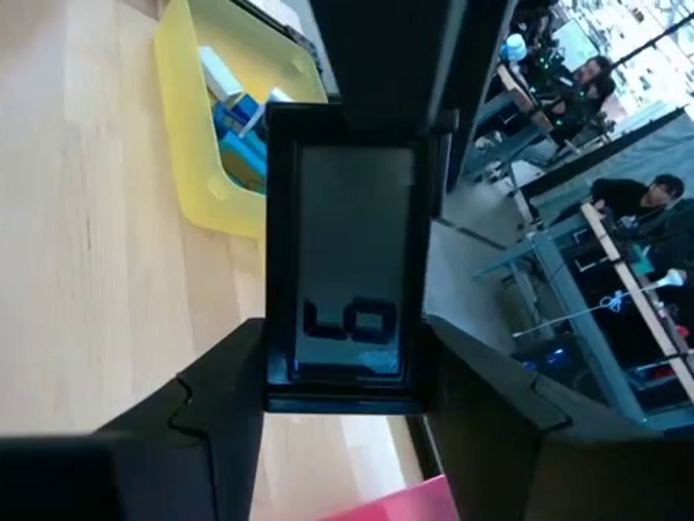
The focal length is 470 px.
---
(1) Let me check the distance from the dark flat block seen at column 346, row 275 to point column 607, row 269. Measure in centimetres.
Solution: About 308 cm
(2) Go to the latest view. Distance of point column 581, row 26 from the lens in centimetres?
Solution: About 388 cm
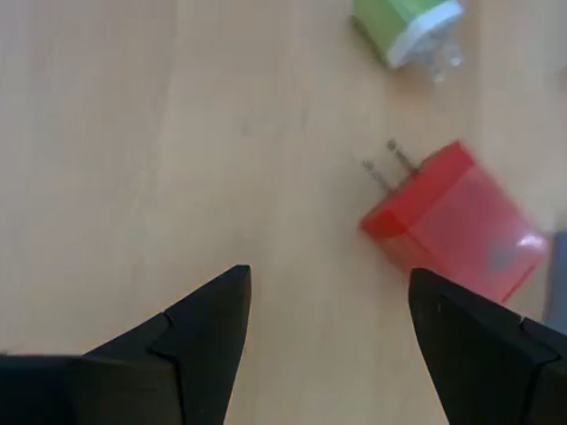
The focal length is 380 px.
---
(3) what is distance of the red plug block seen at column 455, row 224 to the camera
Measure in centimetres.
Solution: About 13 cm
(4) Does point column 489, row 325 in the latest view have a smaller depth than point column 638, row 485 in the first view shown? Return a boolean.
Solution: False
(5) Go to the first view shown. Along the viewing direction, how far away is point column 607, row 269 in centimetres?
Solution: About 281 cm
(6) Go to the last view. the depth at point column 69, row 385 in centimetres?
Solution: About 4 cm
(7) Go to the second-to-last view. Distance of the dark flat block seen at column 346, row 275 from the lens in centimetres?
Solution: About 10 cm
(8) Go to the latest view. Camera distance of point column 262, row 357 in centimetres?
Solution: About 15 cm
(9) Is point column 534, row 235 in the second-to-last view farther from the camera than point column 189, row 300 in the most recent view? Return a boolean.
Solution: True
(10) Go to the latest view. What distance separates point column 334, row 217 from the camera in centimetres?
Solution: About 16 cm
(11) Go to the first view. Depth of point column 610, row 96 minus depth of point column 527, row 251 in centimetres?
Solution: About 81 cm
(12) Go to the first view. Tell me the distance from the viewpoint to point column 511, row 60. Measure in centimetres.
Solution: About 318 cm
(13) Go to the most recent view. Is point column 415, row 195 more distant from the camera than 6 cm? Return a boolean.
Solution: True
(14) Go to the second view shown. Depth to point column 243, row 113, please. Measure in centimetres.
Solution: About 16 cm
